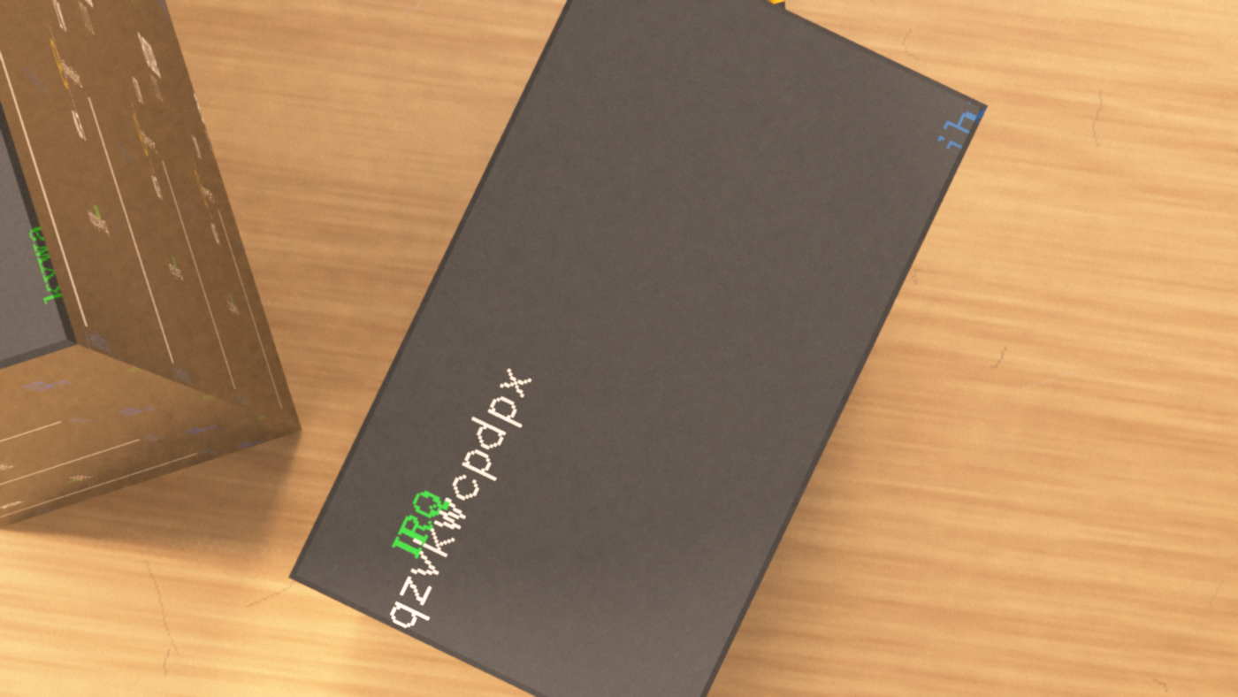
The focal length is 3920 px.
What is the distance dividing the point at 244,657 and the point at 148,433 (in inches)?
5.00

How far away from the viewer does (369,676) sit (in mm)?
692

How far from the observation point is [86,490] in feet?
2.176

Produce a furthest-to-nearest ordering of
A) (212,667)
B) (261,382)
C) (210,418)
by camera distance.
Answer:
(212,667) → (261,382) → (210,418)

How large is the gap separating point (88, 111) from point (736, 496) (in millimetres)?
97

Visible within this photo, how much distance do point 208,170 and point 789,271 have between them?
18.2cm

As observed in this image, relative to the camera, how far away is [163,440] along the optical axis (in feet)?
1.965

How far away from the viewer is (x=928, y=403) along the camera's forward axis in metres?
0.694

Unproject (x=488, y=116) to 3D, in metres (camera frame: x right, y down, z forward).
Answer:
(-0.023, -0.041, 0.697)

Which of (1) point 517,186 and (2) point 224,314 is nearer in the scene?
(1) point 517,186

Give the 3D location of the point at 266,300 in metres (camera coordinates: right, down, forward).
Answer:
(-0.062, -0.009, 0.695)

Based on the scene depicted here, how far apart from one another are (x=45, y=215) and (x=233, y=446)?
26.5 cm

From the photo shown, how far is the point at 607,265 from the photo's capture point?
20.17 inches

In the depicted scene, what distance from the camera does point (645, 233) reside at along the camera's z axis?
0.513 meters

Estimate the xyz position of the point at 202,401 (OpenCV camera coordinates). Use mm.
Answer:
(-57, 7, 541)

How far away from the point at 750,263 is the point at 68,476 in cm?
14.5

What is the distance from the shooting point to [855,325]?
1.680ft

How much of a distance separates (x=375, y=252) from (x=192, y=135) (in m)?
0.051

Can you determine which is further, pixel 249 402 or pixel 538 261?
pixel 249 402

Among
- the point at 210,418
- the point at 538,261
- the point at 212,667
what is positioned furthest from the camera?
the point at 212,667

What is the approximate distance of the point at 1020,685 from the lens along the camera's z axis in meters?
0.692

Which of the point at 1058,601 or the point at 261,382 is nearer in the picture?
the point at 261,382

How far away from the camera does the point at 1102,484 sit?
2.275ft
